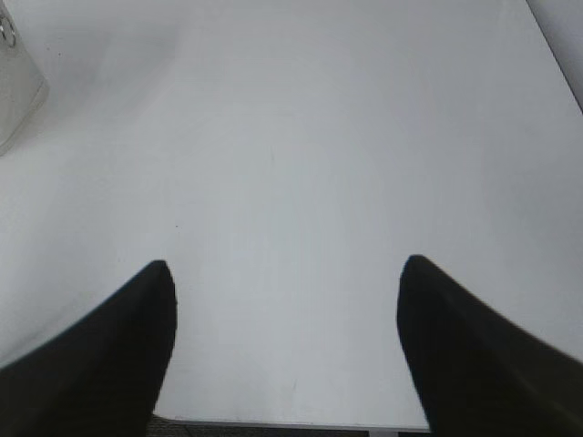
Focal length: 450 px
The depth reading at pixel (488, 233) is 37.7 cm.
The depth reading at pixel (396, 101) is 47.4 cm.
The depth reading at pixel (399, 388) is 30.4 cm.
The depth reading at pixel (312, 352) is 32.0 cm.
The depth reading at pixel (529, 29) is 54.5 cm.
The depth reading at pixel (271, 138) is 44.3 cm.
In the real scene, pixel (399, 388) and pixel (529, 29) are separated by 46.5 cm, point to point.
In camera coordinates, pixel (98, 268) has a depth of 36.1 cm.
